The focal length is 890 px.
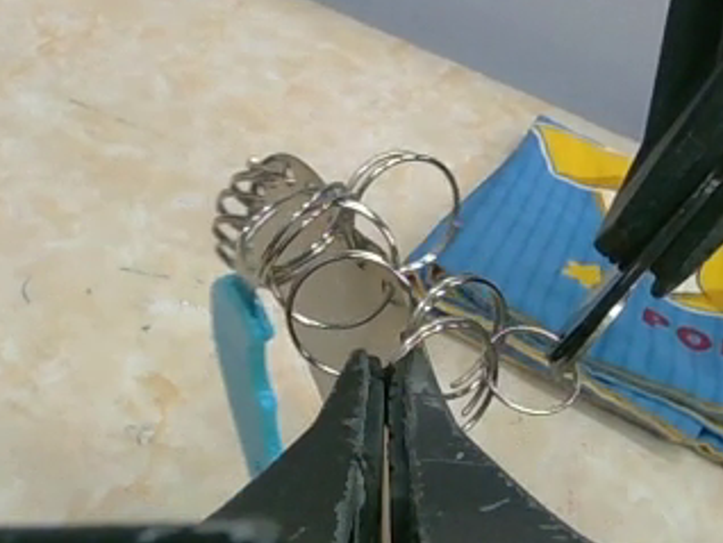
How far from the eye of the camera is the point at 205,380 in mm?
391

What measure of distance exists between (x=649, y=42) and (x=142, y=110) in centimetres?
40.3

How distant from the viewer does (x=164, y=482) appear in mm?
346

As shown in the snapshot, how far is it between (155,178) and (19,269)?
0.347 ft

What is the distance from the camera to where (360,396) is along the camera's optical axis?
120 millimetres

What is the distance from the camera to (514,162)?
0.562 m

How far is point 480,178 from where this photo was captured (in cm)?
57.9

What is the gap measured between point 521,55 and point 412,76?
0.441ft

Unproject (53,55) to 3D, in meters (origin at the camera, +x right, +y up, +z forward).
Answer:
(-0.202, 0.142, 0.584)

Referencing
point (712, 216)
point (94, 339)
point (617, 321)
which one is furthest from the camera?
point (617, 321)

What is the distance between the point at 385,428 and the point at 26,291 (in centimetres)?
33.8

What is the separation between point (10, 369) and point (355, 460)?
0.313 meters

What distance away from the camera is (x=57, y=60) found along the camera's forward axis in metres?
0.583

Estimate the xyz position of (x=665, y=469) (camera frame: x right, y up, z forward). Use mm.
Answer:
(141, -92, 408)

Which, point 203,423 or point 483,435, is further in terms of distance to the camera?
point 483,435

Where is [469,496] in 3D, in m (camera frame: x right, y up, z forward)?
(0.011, -0.022, 0.087)

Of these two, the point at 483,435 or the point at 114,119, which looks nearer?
the point at 483,435

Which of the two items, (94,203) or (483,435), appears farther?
(94,203)

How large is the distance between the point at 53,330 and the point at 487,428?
19.9 centimetres

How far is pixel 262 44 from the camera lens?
2.176 feet

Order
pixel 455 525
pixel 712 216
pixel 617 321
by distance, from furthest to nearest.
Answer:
pixel 617 321
pixel 712 216
pixel 455 525

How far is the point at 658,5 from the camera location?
0.685 meters

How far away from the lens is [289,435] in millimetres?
377
